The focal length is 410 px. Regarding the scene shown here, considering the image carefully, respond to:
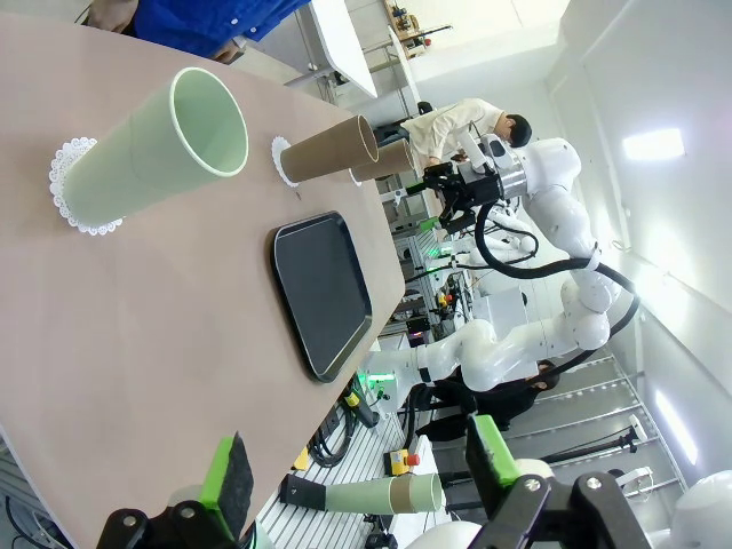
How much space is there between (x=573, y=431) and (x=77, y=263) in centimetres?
395.8

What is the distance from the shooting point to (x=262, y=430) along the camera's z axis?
1.626 feet

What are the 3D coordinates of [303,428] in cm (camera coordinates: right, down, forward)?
(-8.2, 21.6, 58.9)

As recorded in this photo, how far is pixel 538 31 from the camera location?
3.689 m

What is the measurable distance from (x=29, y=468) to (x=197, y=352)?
0.752 ft

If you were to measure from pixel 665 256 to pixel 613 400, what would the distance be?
1.517 meters

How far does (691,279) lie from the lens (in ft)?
8.244

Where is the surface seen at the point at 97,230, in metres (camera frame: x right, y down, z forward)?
(-0.237, -0.048, 0.323)

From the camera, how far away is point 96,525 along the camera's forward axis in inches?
9.73

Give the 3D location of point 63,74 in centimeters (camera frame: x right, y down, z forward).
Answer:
(-28.3, -19.9, 28.8)

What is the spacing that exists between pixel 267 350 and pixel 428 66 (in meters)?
4.268

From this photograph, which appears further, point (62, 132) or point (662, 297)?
point (662, 297)

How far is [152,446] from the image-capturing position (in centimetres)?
33.2

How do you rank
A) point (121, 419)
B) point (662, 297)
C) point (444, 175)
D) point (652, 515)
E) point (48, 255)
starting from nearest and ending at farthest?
1. point (48, 255)
2. point (121, 419)
3. point (444, 175)
4. point (652, 515)
5. point (662, 297)

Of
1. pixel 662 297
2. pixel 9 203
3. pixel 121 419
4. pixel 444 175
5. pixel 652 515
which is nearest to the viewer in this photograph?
pixel 9 203

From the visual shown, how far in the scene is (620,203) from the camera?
11.605ft

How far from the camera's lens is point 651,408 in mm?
3272

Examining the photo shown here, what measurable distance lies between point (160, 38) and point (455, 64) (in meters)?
4.022

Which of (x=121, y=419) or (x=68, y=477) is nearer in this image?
(x=68, y=477)

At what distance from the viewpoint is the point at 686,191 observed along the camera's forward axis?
2.376 m

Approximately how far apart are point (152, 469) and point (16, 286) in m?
0.201

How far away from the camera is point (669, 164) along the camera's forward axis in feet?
8.283

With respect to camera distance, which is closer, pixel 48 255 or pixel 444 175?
pixel 48 255
